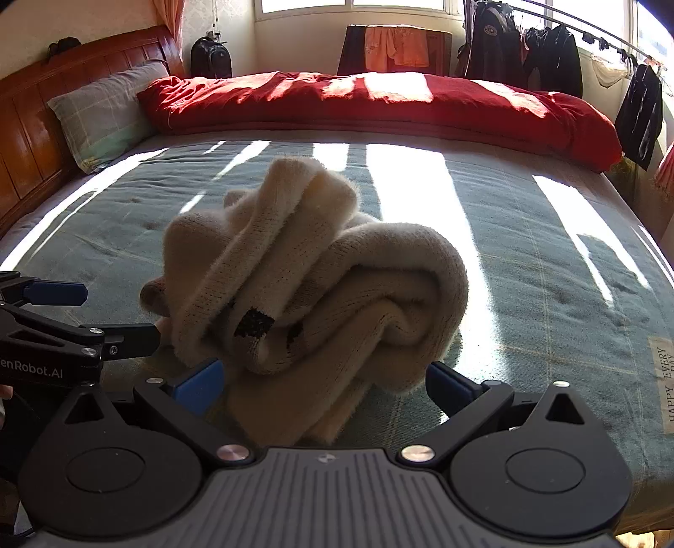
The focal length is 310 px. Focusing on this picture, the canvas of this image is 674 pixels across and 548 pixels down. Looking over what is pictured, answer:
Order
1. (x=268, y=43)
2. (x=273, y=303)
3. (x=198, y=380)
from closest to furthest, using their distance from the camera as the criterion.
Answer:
(x=198, y=380) < (x=273, y=303) < (x=268, y=43)

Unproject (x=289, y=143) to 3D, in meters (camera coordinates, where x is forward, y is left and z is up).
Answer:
(0.778, 0.098, 0.391)

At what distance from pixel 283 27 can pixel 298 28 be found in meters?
0.141

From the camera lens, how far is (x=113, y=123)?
891 mm

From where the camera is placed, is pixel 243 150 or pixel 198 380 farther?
pixel 243 150

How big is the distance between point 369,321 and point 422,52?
6.121 ft

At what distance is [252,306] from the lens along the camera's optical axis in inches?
8.00

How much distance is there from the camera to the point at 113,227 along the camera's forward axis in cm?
52.0

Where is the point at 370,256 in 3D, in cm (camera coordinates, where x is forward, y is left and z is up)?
(22.5, -3.2, 2.3)

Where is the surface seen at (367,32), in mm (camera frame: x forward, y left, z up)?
(1391, -245, 1518)

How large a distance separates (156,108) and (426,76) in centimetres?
106.6

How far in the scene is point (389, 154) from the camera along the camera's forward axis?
0.678 m

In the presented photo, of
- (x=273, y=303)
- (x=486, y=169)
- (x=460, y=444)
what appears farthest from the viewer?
(x=486, y=169)

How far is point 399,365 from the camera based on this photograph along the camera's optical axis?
0.785 feet

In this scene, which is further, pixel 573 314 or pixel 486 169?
pixel 486 169

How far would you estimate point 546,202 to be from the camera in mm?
515

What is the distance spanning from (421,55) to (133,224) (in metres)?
1.750

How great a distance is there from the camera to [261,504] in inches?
1.71

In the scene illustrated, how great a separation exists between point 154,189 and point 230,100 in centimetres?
49.1

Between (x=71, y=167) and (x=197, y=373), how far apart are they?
1.291 metres

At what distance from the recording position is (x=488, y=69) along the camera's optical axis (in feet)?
3.542

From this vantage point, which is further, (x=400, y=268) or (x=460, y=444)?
(x=400, y=268)

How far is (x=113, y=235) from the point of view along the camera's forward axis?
49.9 centimetres
